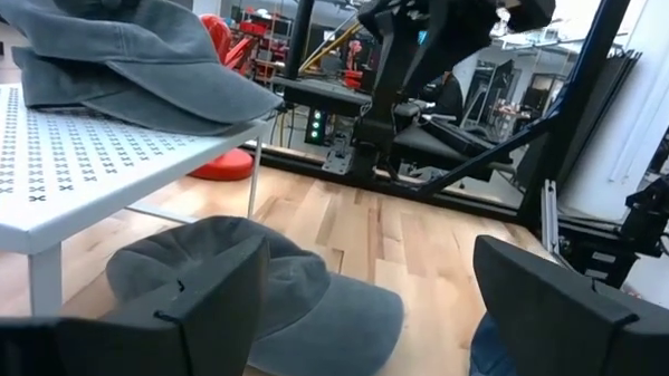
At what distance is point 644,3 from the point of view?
2.944 m

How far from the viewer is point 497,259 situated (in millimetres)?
92

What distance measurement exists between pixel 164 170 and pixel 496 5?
0.288m

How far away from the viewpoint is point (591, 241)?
0.687 m

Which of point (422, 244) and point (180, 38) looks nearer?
point (180, 38)

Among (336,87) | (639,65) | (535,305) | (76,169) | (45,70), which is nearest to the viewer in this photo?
(535,305)

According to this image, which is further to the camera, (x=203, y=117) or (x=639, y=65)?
(x=639, y=65)

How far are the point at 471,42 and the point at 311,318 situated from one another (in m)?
0.275

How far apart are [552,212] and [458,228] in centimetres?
18.9

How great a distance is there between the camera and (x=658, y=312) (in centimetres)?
6.1

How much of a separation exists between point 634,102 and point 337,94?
323.0 centimetres

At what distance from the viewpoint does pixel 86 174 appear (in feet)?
0.676

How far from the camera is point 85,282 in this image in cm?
34.5

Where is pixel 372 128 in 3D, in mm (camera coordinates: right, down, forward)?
(78, -122, 745)

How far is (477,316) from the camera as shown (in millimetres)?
423

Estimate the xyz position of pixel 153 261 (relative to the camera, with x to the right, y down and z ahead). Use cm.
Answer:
(-16.3, 6.7, 32.8)

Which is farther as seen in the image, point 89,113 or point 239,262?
point 89,113

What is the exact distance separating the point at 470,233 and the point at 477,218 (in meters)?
0.093

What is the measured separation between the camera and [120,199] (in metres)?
0.199

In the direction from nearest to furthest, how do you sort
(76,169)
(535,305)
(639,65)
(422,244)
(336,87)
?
1. (535,305)
2. (76,169)
3. (422,244)
4. (336,87)
5. (639,65)

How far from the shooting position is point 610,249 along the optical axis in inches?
27.04

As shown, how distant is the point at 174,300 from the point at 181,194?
0.526 metres

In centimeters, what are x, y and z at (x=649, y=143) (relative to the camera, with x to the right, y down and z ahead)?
(260.0, -36.9, 290.8)
